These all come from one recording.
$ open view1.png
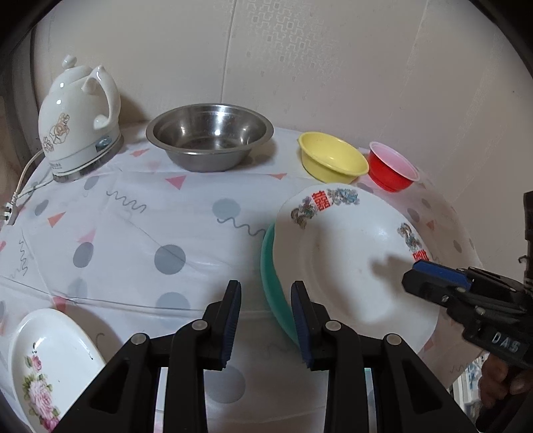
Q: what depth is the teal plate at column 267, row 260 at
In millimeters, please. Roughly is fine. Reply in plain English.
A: 165 millimeters, roughly.
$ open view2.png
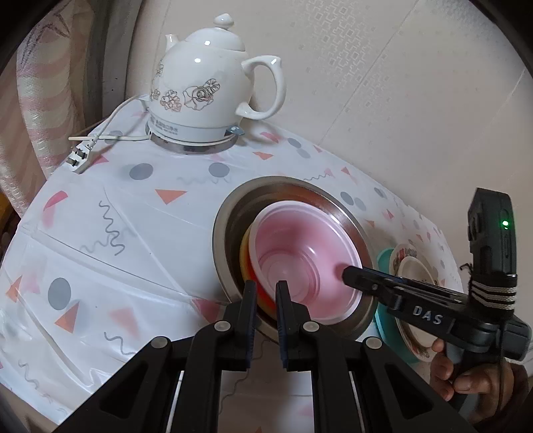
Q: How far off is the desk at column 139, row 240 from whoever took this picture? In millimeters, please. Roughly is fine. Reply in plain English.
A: 169 millimeters, roughly.
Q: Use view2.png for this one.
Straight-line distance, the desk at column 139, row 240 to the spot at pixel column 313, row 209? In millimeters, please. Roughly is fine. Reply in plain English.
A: approx 170 millimeters
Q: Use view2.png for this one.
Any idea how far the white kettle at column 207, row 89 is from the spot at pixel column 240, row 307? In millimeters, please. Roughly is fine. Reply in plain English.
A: ~225 millimeters
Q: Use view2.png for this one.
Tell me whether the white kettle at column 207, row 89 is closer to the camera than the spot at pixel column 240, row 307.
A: no
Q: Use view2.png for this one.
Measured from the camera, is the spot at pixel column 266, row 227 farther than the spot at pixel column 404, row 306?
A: yes
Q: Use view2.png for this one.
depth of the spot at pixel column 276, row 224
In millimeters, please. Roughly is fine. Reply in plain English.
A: Maybe 189 millimeters.
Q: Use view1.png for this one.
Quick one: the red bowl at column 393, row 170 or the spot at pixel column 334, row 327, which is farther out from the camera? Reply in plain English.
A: The red bowl at column 393, row 170 is more distant.
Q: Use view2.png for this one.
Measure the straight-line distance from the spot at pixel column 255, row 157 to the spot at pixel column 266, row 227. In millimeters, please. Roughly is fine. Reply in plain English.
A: Close to 160 millimeters.
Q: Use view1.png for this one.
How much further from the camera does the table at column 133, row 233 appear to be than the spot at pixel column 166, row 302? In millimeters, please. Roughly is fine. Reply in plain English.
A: About 30 millimeters.
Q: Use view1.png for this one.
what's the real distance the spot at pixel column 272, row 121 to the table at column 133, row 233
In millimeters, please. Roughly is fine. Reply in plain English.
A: About 346 millimeters.
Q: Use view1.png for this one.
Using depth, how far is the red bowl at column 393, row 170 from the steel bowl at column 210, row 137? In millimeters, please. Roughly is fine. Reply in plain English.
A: My estimate is 301 millimeters.
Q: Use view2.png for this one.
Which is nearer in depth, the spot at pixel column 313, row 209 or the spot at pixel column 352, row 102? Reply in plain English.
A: Pretty sure it's the spot at pixel column 313, row 209.
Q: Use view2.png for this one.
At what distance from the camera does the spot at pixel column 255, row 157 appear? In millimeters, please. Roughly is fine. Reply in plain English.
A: It's 297 millimeters away.
